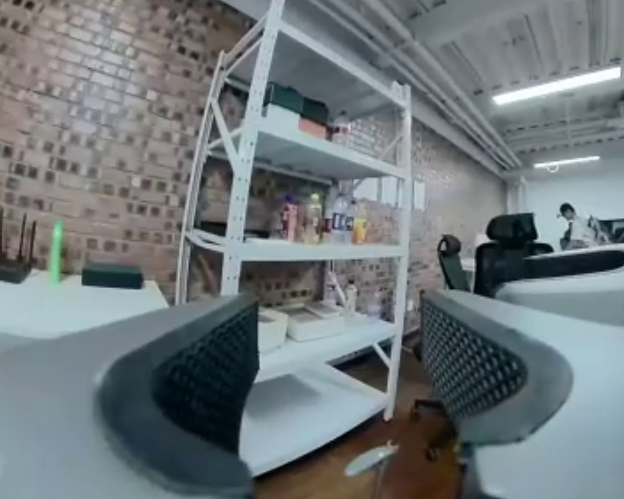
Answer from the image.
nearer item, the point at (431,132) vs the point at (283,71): the point at (283,71)
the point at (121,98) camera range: 98 cm
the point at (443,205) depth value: 303 cm
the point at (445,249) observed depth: 201 cm
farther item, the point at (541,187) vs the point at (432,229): the point at (541,187)
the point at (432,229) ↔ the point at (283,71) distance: 243 cm
